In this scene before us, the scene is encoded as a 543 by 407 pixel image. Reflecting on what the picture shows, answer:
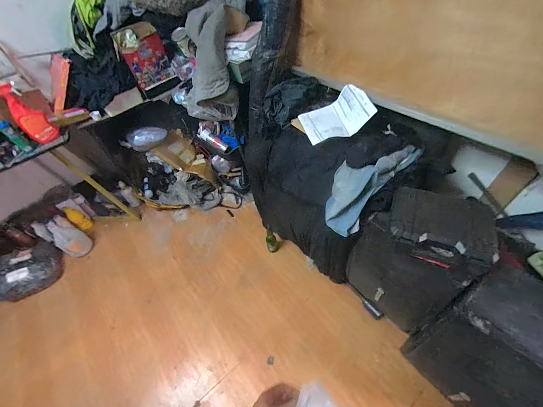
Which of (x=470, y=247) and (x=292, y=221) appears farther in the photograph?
(x=292, y=221)

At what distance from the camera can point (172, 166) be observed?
70.82 inches

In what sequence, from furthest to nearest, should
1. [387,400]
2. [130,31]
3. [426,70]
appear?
[130,31] → [387,400] → [426,70]

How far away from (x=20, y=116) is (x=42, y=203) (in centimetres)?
79.9

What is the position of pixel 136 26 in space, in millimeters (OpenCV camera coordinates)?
(-653, -856, 1210)

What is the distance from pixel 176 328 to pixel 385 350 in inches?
39.78

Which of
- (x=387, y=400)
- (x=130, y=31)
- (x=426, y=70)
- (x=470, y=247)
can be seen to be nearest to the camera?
(x=470, y=247)

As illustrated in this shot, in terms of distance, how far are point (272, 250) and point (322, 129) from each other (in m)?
0.760

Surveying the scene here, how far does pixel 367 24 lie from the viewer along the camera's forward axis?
95.9 cm

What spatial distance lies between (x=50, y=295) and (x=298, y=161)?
5.093 ft

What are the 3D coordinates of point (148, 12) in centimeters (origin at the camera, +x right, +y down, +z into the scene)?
(-58.2, -90.3, 118.1)

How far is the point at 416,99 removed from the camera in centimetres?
94.3

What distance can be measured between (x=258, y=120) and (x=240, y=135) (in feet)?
0.702

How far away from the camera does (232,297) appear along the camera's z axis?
4.394ft

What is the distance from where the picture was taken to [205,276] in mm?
1427

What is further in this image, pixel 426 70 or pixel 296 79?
pixel 296 79

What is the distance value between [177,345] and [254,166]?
1.011m

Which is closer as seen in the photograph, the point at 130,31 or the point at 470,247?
the point at 470,247

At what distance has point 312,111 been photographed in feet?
3.857

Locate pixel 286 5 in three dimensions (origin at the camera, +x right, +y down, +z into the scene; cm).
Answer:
(6.3, -81.4, 102.5)

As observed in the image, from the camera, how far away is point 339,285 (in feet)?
4.395

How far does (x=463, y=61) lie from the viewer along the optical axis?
79.1 cm

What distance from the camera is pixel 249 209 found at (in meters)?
1.765
